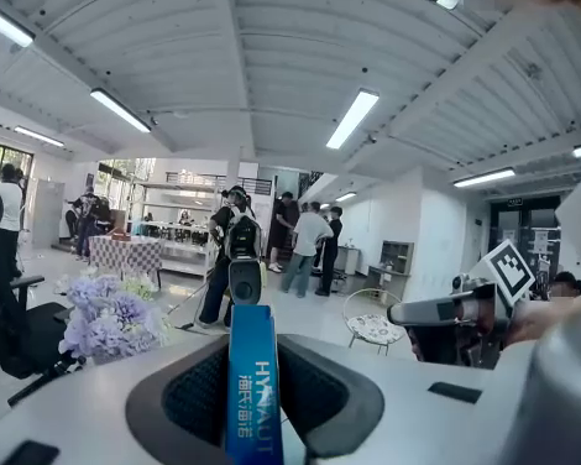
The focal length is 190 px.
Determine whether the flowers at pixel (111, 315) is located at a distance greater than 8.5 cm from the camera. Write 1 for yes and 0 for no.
1
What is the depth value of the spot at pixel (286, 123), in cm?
277.2 cm.
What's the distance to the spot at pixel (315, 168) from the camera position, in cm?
401.8 cm.
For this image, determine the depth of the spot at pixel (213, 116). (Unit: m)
2.527 m.
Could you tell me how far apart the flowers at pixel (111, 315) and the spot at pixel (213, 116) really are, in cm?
323.6 cm.
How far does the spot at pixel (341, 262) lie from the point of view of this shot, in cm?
545.5 cm.
